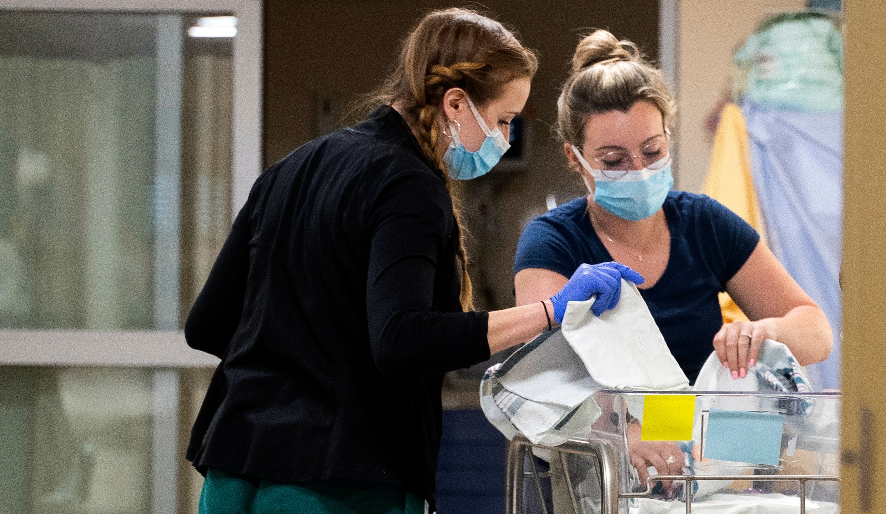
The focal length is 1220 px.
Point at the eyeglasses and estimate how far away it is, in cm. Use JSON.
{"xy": [627, 160], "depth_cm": 215.9}
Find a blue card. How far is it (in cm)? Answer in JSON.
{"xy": [743, 436], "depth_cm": 166.9}
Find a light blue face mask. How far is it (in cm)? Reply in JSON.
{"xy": [630, 190], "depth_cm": 214.1}
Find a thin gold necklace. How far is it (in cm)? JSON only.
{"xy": [619, 244], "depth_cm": 218.4}
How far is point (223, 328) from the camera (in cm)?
185.2
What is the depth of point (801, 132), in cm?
268.6
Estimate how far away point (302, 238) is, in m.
1.696
